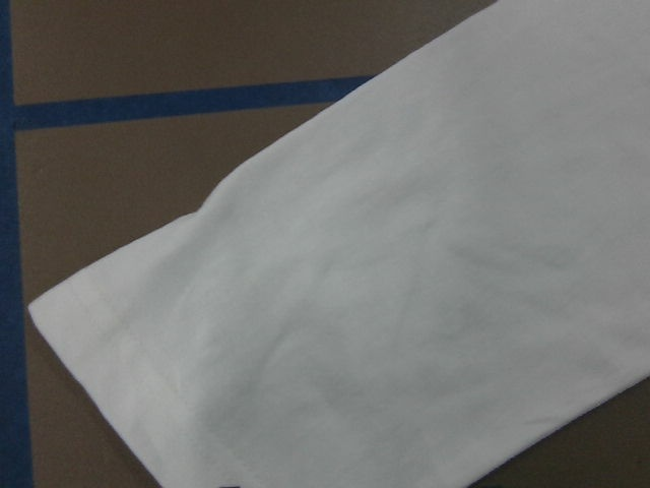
**Question:** Point (x=275, y=105) is it farther from camera than point (x=38, y=468)? Yes or no?
**Answer:** yes

**Question:** Point (x=177, y=416) is it farther from camera than point (x=338, y=128)? Yes or no?
**Answer:** no

**Question:** Please tell me the depth of point (x=526, y=304) as seen from the camera.
**Answer:** 17.5 cm

**Question:** How much distance lies between point (x=526, y=304) and point (x=338, y=128), point to point?
**Answer:** 9.6 cm

**Question:** i need the depth for point (x=93, y=236)
**Answer:** 15.9 cm

